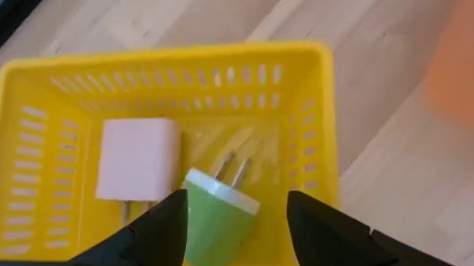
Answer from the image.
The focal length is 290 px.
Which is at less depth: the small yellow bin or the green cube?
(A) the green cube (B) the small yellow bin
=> A
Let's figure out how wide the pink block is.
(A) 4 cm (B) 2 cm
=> A
